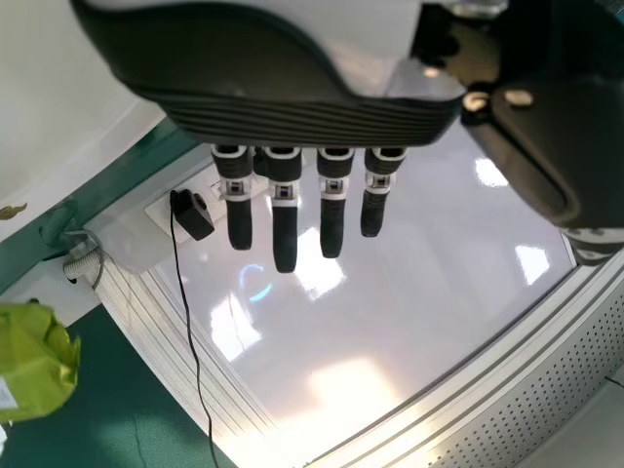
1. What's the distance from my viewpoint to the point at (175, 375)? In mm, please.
approx. 518 millimeters
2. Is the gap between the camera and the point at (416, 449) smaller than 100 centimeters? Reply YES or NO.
YES
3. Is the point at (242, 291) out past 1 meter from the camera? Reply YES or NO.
NO
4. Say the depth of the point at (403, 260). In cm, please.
approx. 57.8 centimeters
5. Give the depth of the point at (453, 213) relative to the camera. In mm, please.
approx. 591 millimeters
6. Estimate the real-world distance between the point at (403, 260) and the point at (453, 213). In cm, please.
approx. 11.5 centimeters
